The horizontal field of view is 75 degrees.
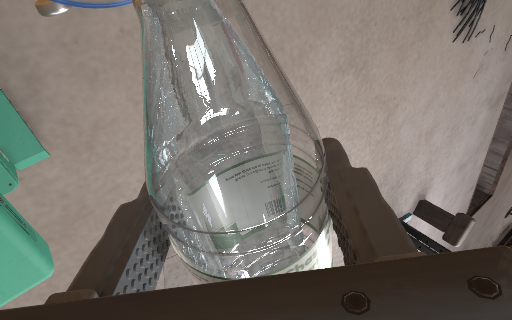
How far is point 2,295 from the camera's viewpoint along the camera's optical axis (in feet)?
1.905

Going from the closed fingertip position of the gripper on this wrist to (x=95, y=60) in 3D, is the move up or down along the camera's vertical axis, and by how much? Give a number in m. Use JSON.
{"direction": "up", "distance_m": 0.369}

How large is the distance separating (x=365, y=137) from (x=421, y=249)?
165.3 centimetres

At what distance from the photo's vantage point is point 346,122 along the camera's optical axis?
92.99 inches

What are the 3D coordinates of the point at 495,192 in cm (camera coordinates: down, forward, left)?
(61.2, 630.8, -450.9)

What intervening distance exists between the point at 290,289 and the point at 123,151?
150.4 cm

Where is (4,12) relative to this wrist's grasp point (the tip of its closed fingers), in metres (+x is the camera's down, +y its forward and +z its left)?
(-0.453, 0.865, 0.760)

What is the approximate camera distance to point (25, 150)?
109.9 centimetres

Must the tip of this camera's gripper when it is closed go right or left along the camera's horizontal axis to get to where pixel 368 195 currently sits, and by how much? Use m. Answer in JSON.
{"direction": "right", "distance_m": 0.039}

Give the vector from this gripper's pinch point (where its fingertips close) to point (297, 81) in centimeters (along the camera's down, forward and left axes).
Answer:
(-44.9, 174.2, -23.9)

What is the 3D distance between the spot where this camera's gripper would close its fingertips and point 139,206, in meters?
0.051

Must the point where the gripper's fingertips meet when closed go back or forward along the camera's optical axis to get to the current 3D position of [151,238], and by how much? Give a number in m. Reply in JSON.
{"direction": "back", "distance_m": 0.038}

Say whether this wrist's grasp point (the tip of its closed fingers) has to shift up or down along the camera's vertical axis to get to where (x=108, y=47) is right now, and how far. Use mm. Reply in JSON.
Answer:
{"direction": "up", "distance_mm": 419}

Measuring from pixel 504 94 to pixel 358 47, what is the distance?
10.482 ft

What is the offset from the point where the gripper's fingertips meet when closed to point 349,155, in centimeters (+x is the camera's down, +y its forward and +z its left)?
(-3.9, 242.8, -72.4)

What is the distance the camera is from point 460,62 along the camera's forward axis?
3027 millimetres

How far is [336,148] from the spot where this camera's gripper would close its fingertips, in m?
0.042

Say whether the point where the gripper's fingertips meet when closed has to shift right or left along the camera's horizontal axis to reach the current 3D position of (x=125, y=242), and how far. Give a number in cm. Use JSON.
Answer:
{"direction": "left", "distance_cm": 3.6}

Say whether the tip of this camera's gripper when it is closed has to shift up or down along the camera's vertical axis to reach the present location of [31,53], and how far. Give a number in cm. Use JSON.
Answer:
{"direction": "up", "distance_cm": 35.5}

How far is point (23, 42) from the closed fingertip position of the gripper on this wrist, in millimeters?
1247
